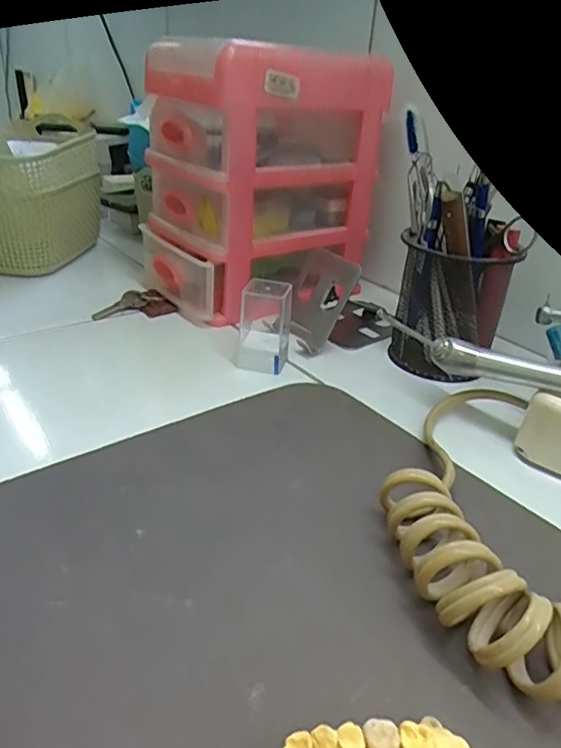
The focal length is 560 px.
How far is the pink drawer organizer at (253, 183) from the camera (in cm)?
49.6
